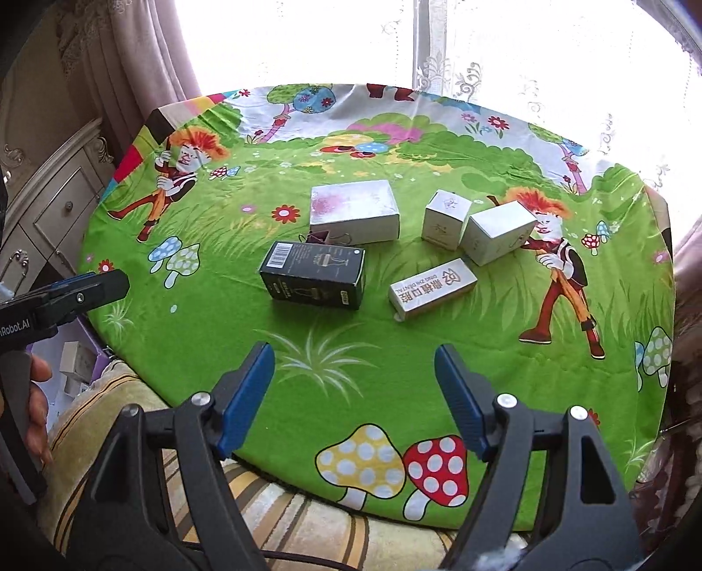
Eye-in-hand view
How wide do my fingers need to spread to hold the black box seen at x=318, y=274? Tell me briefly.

Looks like 2.0 inches.

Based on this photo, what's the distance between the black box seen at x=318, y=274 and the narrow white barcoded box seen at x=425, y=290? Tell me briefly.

Around 3.5 inches.

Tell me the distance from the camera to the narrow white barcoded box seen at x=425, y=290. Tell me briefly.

Close to 8.8 inches.

